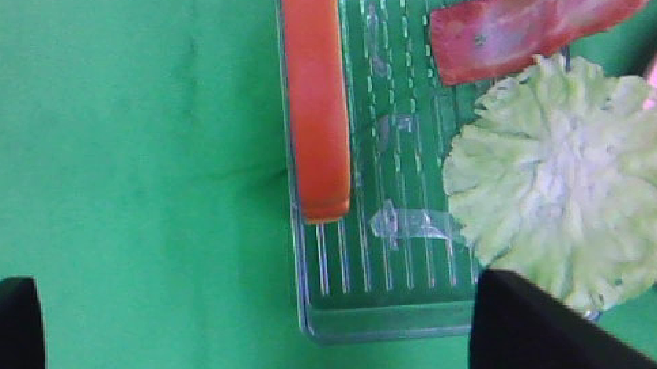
Relative to the gripper's current aim, how far over and up or down is the reddish bacon strip seen at [542, 2] in centimeters? 14.0 to the right, then 2.2 up
How far away does the reddish bacon strip seen at [542, 2] sit from the point where this was shot in centimeters? 32.1
The pale green lettuce leaf seen at [564, 177], left or right of the fingertips, and how much in centimeters? 14.5 to the right
